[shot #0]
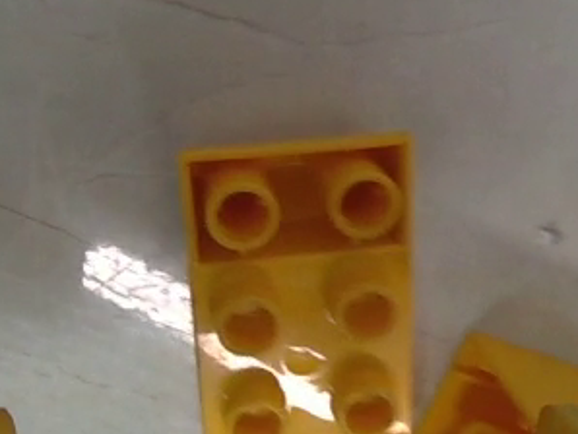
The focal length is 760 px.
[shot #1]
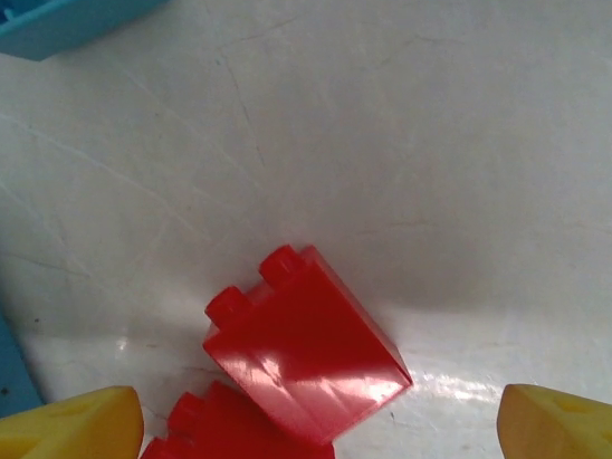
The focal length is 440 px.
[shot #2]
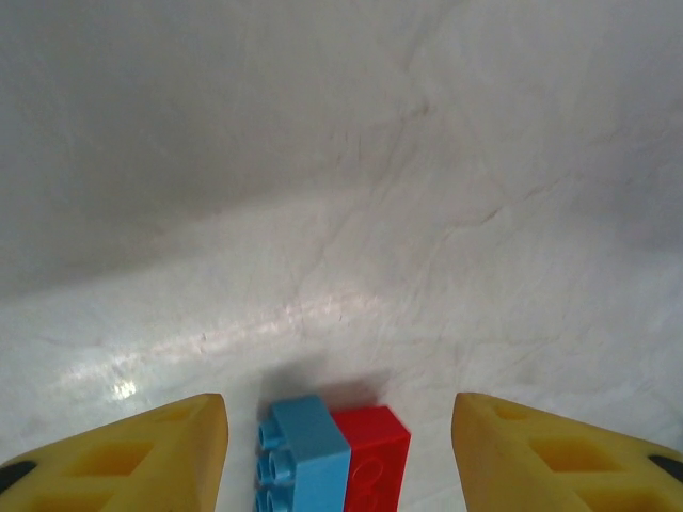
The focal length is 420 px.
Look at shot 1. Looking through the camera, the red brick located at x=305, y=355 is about 9.5 cm away.
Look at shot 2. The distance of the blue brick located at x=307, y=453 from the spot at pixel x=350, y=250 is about 6.9 cm.
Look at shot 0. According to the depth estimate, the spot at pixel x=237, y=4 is 11.1 cm from the camera.
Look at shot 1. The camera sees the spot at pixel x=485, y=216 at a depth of 10.6 cm.
